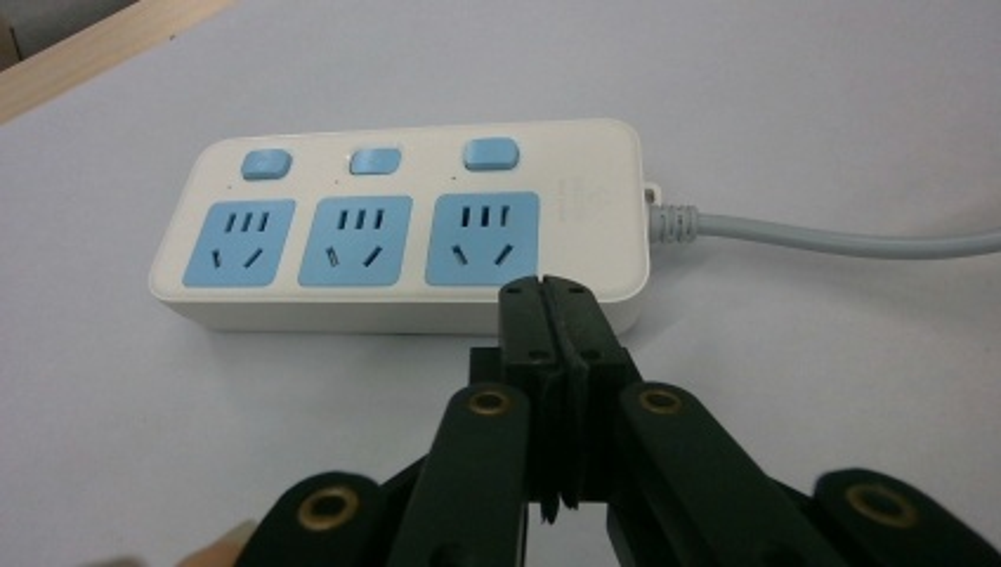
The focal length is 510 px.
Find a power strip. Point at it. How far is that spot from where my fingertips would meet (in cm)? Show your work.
Where the fingertips would meet: at (547, 313), depth ≈ 11.2 cm
Power strip: at (352, 230), depth ≈ 16.9 cm
Ahead = object depth − fingertip depth = 16.9 − 11.2 = 5.7 cm
Right of the fingertips ≈ -5.9 cm
Down from the fingertips ≈ -2.4 cm
Straight-line distance = √(ahead² + right² + down²) = √(5.7² + (-5.9)² + (-2.4)²) = 8.5 cm
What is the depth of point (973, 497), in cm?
13.7
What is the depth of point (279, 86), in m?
0.254
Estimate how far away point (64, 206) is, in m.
0.237
